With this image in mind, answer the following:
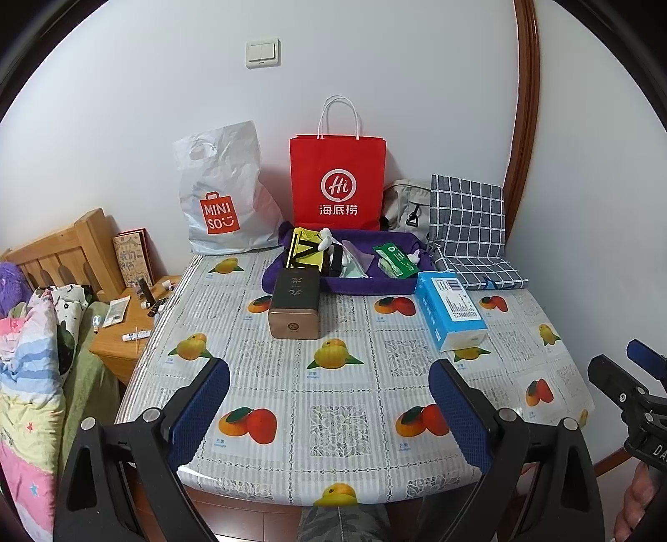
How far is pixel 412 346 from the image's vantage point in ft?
1.381

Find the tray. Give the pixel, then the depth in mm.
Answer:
(345, 284), 499 mm

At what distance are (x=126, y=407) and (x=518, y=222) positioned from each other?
1155 mm

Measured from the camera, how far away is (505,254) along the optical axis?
784 millimetres

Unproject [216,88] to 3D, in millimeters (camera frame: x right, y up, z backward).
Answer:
(-303, 543, -479)

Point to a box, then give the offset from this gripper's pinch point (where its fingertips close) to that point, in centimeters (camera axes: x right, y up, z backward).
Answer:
(295, 303), offset (-5.4, 1.3, -27.4)

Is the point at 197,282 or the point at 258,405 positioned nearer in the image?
the point at 258,405

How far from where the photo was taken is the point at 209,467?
0.248 m

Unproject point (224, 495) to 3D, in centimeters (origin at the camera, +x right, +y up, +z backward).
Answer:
(-13.6, -26.8, -23.2)

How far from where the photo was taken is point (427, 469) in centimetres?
25.6

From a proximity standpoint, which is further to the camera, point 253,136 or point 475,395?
point 253,136

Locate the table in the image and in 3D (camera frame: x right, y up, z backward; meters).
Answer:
(292,375), at (-0.056, -0.129, -0.370)

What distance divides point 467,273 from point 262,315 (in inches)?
18.52

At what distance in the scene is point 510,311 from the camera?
19.09 inches

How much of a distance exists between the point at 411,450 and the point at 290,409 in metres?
0.177

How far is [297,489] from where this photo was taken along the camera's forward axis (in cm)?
24.1

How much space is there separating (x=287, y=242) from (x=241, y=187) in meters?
0.171

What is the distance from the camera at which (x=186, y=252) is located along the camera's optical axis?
0.800 metres

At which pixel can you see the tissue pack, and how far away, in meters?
(450, 308), 0.408 meters

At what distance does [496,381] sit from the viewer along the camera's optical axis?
13.96 inches

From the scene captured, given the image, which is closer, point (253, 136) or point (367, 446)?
point (367, 446)
